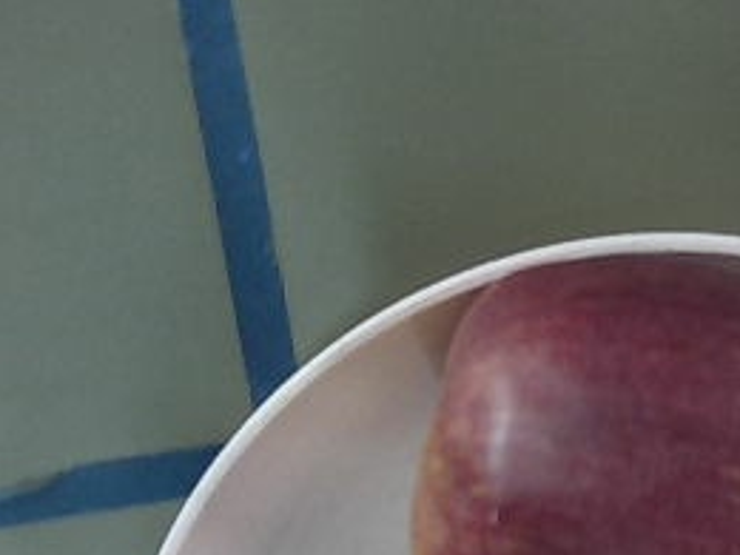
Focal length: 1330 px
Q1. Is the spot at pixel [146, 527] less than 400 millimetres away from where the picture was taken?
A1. yes

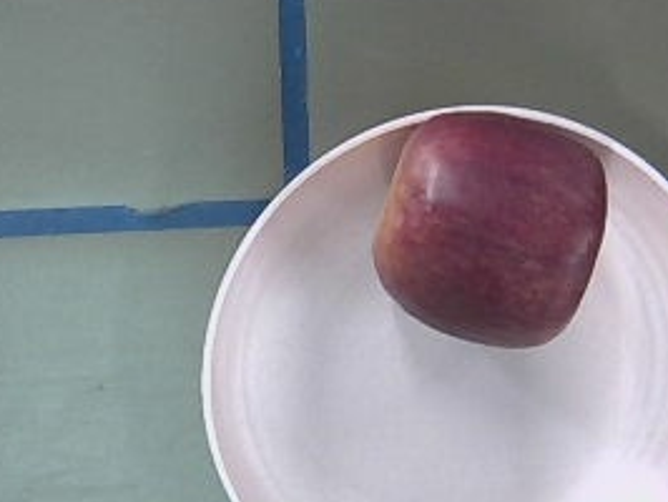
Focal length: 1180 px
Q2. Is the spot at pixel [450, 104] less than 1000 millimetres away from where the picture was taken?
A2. yes

